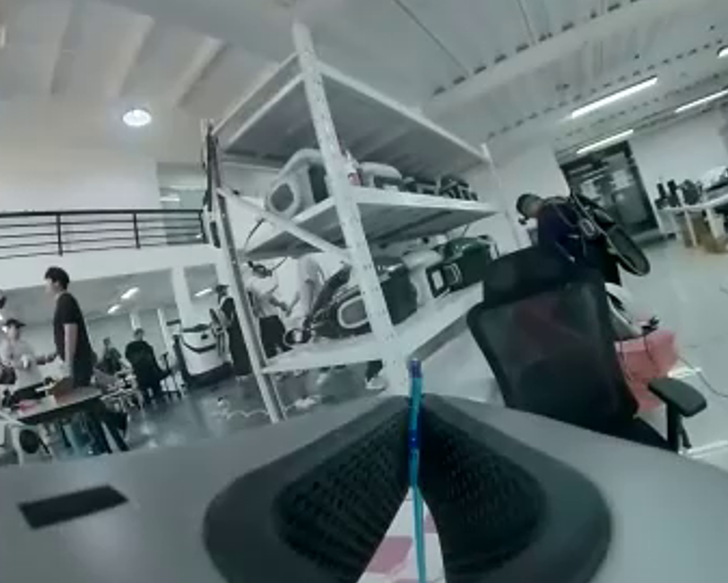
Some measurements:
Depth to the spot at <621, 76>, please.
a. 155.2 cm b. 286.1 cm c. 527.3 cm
b. 286.1 cm
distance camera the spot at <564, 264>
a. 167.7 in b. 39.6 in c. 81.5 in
b. 39.6 in
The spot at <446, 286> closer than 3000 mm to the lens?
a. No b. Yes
b. Yes
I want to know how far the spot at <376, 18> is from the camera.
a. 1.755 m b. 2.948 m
a. 1.755 m
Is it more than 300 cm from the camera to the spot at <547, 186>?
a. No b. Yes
b. Yes
